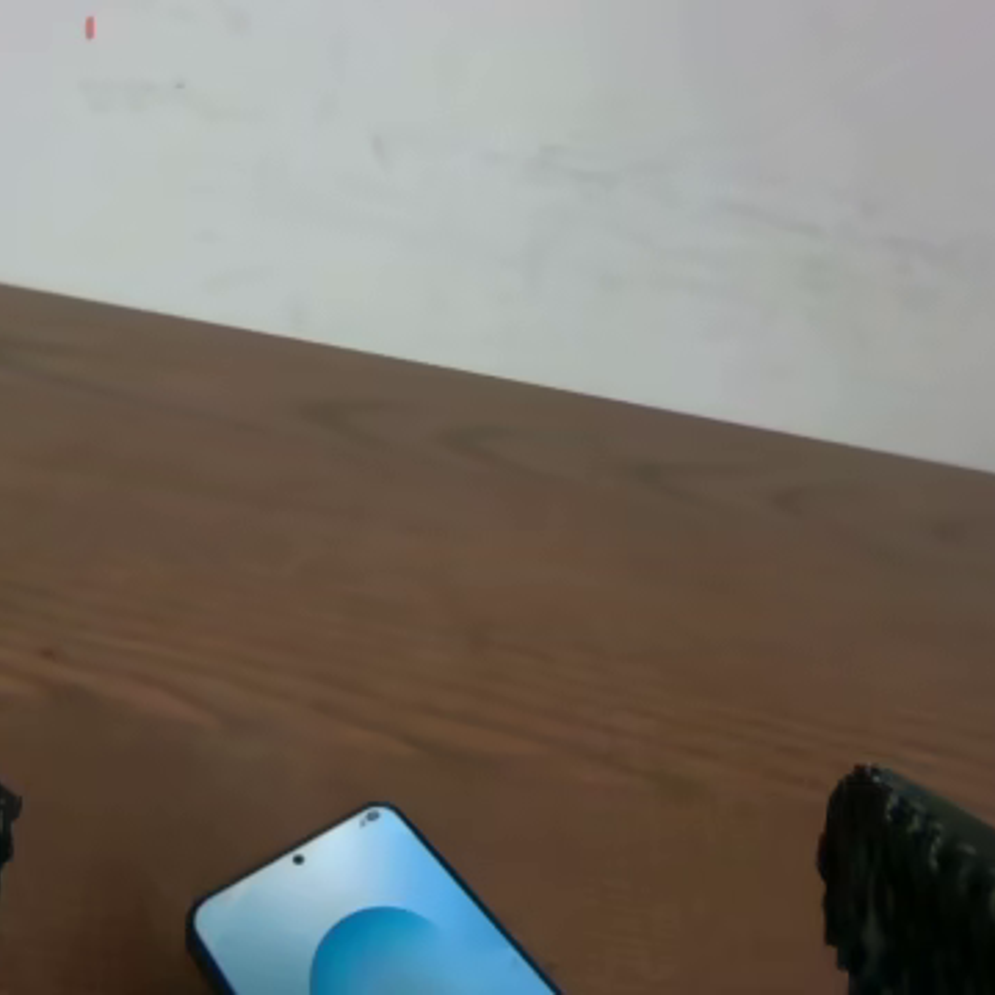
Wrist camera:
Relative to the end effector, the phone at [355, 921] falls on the left.
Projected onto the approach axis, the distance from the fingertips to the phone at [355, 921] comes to 4.1 inches.
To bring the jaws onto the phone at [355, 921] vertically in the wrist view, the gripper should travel 5.7 inches down.
